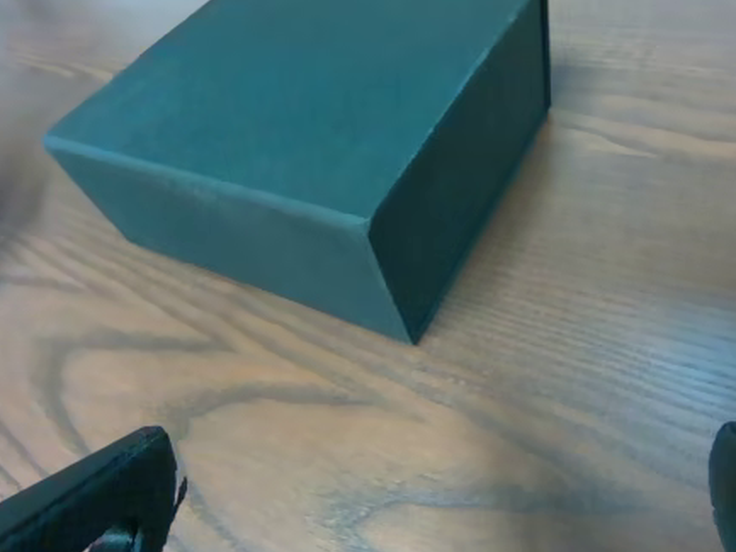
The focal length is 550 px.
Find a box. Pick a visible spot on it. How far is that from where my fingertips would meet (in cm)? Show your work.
Where the fingertips would meet: at (432, 469), depth: about 9.5 cm
Box: at (296, 150), depth: about 22.4 cm
Ahead = object depth - fingertip depth = 22.4 - 9.5 = 12.9 cm
Right of the fingertips: about -5.5 cm
Down from the fingertips: about -8.2 cm
Straight-line distance = sqrt(ahead^2 + right^2 + down^2) = sqrt(12.9^2 + (-5.5)^2 + (-8.2)^2) = 16.2 cm
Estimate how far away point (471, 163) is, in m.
0.26
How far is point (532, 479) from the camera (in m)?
0.20
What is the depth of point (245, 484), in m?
0.23
